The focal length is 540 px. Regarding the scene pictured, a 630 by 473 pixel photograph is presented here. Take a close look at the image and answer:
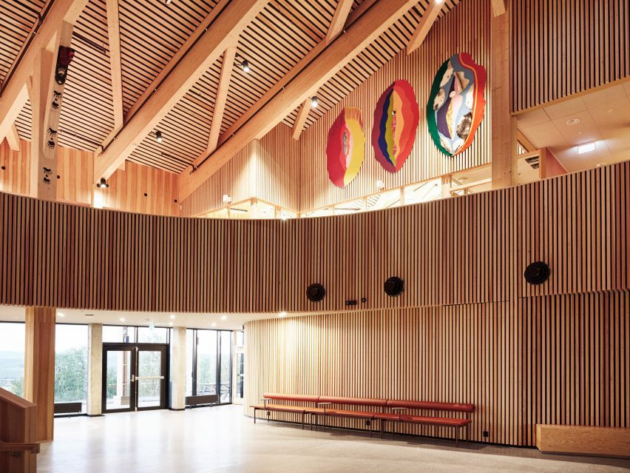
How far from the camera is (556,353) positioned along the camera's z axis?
30.3 feet

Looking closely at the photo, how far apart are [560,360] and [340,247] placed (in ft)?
15.2

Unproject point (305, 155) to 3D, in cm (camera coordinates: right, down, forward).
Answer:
(-28, -248, 1638)

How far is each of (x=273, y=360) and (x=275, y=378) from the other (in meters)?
0.47

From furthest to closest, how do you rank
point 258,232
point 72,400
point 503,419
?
1. point 72,400
2. point 258,232
3. point 503,419

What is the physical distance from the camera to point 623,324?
8.70m

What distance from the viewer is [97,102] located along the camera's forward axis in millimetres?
14070

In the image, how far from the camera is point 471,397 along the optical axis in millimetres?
10078

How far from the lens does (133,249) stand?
1107 cm

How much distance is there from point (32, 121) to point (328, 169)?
25.3ft

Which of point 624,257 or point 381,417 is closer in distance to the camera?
point 624,257

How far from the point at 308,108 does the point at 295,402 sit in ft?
27.2

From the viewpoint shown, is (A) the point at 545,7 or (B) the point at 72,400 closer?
(A) the point at 545,7

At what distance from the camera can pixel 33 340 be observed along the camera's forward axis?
10555 millimetres

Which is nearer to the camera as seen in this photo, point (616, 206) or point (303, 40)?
point (616, 206)

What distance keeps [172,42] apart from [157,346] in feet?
31.1

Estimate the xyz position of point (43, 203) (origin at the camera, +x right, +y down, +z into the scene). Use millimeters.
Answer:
(-5179, -634, 10219)

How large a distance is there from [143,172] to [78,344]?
17.8ft

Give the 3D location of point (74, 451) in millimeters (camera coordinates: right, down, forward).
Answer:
(-4299, 3830, 9578)

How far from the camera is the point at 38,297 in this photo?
9.95 meters

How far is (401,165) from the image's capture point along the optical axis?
45.9 feet

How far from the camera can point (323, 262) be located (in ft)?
37.5

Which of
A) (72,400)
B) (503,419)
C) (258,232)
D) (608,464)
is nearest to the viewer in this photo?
(608,464)
